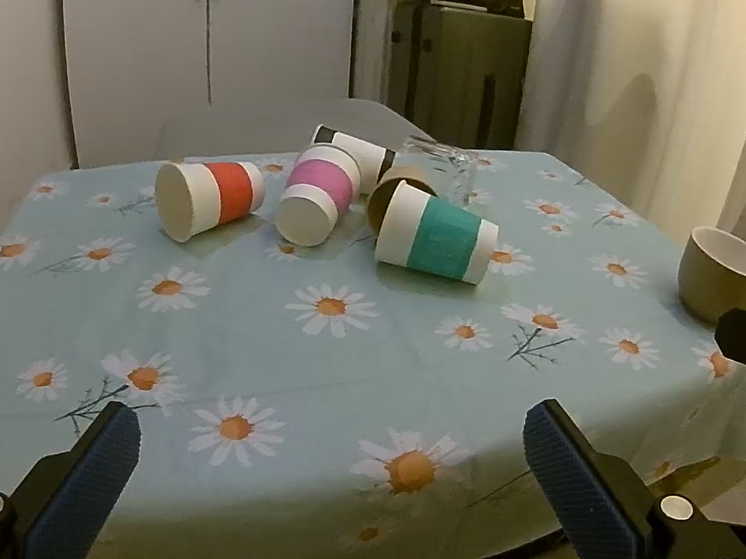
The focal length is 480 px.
1. An arrow in the image starts at the teal-banded cup at (430, 234) and ends at the brown cup at (724, 273). Ignoring vertical movement, which way does it point, right or left?
Options: right | left
right
2. After a left-right mirror of this image, would the brown cup at (724, 273) sit in the left or right half?
Options: right | left
left
